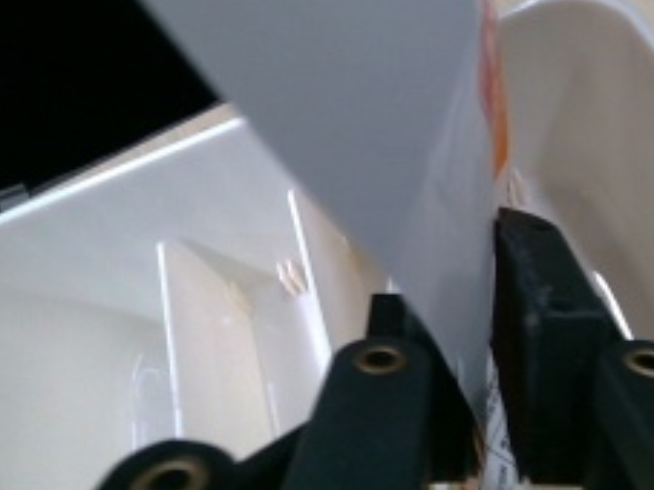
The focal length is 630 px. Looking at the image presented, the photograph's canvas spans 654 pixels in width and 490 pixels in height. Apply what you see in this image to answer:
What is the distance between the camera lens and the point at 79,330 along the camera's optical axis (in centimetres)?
25.8

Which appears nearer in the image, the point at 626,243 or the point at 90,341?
the point at 626,243

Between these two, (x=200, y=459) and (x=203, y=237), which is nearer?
(x=200, y=459)

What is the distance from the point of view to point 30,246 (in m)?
0.227

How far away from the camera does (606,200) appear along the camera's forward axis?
23.3 cm

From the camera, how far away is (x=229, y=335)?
0.815 feet

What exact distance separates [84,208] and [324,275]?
0.269 ft

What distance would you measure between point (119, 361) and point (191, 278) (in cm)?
5.8

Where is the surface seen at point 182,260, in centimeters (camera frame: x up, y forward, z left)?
(-0.5, 23.9, 5.1)

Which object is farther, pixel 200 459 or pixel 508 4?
pixel 508 4

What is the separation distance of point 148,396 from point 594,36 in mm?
220

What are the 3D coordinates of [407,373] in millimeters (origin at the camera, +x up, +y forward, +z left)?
(-14, 69, -9)

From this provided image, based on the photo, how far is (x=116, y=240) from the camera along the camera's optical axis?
23.5 centimetres

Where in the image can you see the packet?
(341, 53)

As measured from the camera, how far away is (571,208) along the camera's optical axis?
0.246 metres

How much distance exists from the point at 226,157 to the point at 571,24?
4.89 inches

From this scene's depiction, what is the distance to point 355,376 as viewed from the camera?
0.069 meters

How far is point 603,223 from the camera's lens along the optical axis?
0.772 ft
